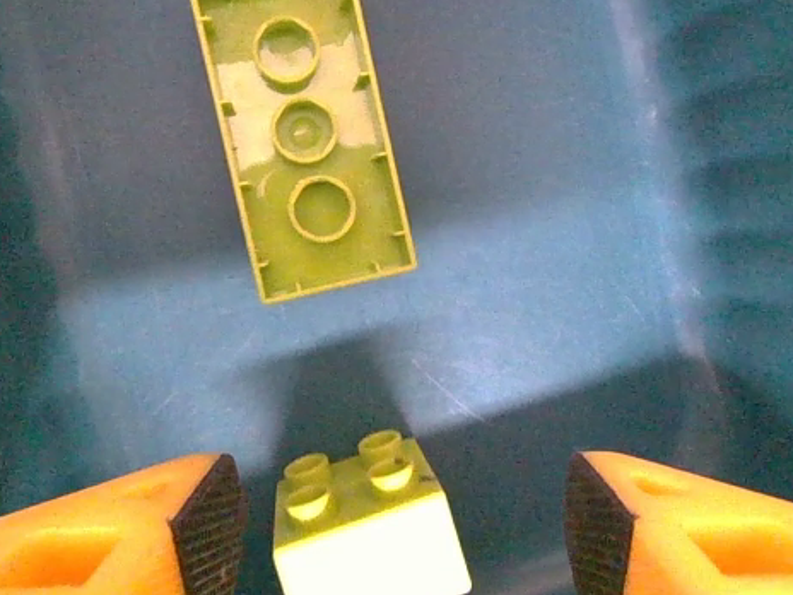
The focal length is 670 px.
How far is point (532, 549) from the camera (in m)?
0.151
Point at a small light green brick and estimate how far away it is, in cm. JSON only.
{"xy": [359, 537], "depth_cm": 11.5}
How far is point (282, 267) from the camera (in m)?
0.130
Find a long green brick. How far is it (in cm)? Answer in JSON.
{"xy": [301, 147], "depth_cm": 13.0}
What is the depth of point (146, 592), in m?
0.062
